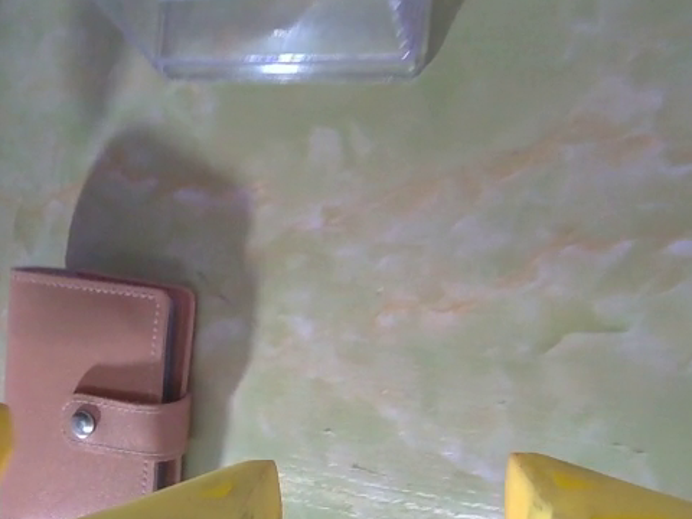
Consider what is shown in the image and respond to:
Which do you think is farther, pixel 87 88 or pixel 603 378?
pixel 87 88

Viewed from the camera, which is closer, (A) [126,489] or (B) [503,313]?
(B) [503,313]

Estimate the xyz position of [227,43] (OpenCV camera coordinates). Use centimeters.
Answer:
(-4.5, -8.1, 21.4)

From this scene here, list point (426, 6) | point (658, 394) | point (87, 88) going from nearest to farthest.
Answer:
1. point (658, 394)
2. point (426, 6)
3. point (87, 88)

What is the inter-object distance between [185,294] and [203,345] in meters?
0.021

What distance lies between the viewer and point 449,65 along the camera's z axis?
0.188 m

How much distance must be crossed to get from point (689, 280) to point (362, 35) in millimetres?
135

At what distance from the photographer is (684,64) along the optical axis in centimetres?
16.4

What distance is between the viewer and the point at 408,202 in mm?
194

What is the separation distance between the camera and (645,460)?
0.558ft

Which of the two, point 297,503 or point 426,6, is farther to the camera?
point 297,503

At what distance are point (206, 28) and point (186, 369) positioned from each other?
131 mm

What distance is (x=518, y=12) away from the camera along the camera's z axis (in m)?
0.180

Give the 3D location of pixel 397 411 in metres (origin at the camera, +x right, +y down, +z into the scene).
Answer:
(0.018, 0.054, 0.197)

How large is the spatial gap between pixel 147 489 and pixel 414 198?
0.482ft

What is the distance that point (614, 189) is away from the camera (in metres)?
0.171

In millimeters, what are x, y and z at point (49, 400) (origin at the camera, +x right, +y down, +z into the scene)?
(-113, 54, 220)

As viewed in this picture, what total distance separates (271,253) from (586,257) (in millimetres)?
111

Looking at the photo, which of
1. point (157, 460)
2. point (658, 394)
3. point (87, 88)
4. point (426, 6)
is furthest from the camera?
point (87, 88)

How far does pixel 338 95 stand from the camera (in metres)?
0.202

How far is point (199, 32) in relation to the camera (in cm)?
21.9

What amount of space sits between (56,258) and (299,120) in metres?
0.124

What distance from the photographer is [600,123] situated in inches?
6.78
